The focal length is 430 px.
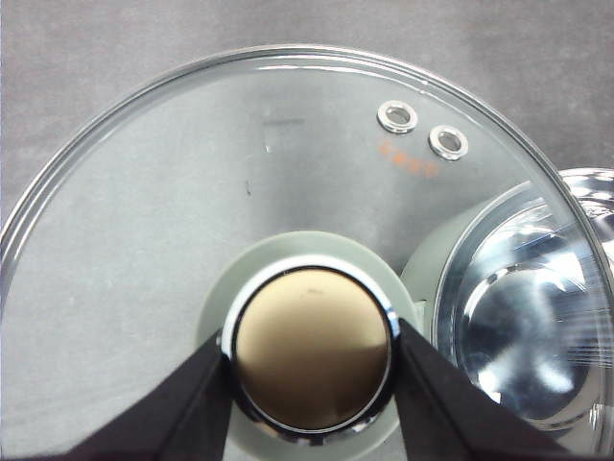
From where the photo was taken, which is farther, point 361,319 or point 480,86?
point 480,86

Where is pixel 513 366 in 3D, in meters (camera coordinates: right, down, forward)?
(0.156, 0.110, 0.353)

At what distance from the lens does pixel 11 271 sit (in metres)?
0.162

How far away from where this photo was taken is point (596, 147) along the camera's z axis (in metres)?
0.455

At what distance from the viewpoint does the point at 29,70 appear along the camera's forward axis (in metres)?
0.455

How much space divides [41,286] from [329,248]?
38.5 centimetres

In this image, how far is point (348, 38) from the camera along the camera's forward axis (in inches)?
18.82

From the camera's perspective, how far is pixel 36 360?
15.32 inches

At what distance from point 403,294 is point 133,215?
35.7 centimetres

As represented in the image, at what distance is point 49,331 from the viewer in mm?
395

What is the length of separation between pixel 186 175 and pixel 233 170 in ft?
0.152

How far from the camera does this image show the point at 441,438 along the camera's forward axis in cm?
8.4

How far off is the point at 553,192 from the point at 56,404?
0.418 meters

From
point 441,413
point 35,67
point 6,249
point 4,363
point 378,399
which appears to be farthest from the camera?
point 35,67

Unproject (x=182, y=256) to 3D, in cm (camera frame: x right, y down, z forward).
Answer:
(-13.0, 2.6, 41.5)

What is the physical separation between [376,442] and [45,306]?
15.12 inches

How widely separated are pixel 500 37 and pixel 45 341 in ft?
1.802

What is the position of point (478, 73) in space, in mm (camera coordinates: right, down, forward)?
(170, -168, 470)

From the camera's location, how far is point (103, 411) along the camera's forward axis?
1.251 feet

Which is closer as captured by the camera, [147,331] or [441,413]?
[441,413]

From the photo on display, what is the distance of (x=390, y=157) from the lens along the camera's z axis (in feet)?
1.434

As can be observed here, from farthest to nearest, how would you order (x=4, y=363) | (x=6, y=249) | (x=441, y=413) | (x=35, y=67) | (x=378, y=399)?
(x=35, y=67), (x=4, y=363), (x=6, y=249), (x=378, y=399), (x=441, y=413)

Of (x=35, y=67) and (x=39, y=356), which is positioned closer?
(x=39, y=356)
